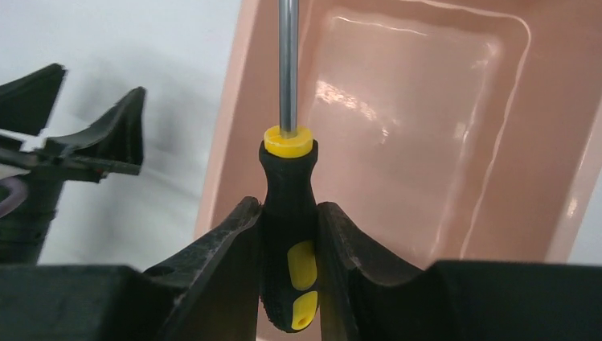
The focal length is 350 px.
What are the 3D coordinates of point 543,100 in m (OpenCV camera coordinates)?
(0.170, -0.049, 0.242)

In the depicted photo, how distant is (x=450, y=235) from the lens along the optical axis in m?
0.32

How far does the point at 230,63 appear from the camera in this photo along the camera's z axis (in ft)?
0.68

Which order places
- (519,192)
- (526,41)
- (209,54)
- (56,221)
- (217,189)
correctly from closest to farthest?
(217,189) → (519,192) → (526,41) → (209,54) → (56,221)

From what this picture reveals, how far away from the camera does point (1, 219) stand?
0.855ft

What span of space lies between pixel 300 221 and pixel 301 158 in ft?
0.07

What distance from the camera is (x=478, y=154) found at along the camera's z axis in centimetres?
30.8

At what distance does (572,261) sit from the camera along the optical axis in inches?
12.67

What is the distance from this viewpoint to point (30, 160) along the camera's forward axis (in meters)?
0.25

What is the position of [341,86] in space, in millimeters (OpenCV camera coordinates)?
(39, -81, 334)

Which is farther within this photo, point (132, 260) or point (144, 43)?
point (132, 260)

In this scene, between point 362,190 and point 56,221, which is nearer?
point 362,190

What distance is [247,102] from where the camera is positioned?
221mm

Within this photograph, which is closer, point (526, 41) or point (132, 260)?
point (526, 41)

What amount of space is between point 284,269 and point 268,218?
20mm

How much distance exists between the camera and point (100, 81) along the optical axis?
1.285 ft

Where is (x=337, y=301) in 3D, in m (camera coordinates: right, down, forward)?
(0.008, 0.027, 0.072)

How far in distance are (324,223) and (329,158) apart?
0.769 feet

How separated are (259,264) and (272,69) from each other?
0.500 feet

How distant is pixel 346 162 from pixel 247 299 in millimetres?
257

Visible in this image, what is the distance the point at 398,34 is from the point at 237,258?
29.6 cm

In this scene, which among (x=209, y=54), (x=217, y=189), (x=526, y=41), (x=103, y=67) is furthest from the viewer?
(x=103, y=67)

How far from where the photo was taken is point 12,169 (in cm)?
24.6
